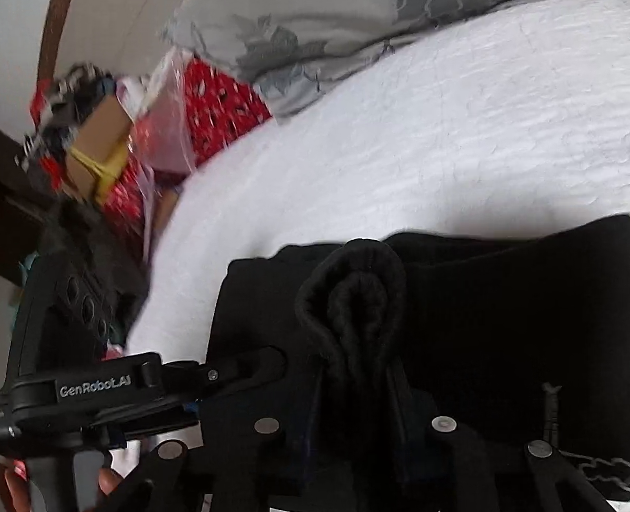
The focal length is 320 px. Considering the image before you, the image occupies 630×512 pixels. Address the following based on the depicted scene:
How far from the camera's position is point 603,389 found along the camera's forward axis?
7.4cm

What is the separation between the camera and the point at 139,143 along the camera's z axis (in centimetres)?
79.2

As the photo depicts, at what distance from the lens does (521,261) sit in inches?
4.47

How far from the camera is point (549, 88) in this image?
0.166 meters

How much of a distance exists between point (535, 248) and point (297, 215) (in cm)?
23.2

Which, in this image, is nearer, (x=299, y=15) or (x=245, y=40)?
(x=299, y=15)

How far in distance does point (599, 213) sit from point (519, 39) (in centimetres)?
20.9

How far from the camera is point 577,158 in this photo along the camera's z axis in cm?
13.5

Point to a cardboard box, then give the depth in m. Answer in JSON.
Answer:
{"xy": [97, 156], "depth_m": 0.860}

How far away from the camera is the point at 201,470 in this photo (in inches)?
2.56

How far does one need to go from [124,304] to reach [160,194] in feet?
1.109

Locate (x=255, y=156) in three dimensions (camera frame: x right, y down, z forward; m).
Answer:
(-0.098, -0.158, 0.498)

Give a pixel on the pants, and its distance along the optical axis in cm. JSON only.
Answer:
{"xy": [527, 318], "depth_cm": 10.6}

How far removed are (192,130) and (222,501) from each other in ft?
2.601

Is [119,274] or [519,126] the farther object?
[119,274]

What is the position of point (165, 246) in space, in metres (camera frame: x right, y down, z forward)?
(-0.348, -0.027, 0.696)

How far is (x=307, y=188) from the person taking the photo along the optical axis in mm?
322

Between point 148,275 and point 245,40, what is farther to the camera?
point 148,275

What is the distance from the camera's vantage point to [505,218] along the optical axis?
0.157m
